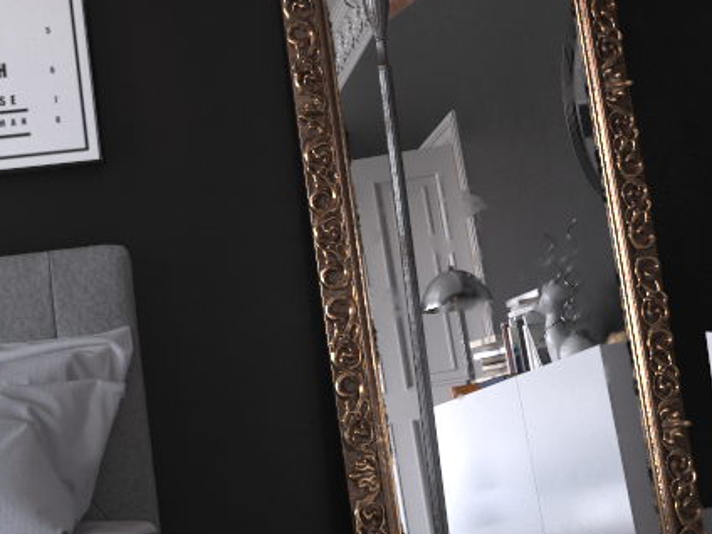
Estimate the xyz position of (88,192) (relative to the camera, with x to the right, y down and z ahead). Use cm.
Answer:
(-73, -20, 406)

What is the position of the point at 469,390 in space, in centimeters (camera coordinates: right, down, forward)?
(31, 34, 413)

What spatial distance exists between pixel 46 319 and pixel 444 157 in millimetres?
1179

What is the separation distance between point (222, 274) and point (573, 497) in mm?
1146

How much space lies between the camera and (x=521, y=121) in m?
4.23

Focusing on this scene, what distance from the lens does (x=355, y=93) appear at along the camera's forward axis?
4144 mm

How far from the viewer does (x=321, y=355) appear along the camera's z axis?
13.7 feet

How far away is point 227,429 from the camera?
13.6ft

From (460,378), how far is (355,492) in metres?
0.42

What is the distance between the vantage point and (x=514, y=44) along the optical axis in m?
4.25

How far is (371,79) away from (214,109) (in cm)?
45

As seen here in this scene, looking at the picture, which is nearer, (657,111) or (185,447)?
(185,447)

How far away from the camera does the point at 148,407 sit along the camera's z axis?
409cm

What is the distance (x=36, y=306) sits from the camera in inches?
152

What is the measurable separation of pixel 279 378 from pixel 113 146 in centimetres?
79

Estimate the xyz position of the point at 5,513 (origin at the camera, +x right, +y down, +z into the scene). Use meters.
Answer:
(-0.75, 0.52, 3.23)

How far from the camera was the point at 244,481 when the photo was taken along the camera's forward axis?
13.6ft

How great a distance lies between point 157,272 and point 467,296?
860mm

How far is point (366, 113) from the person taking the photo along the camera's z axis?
163 inches
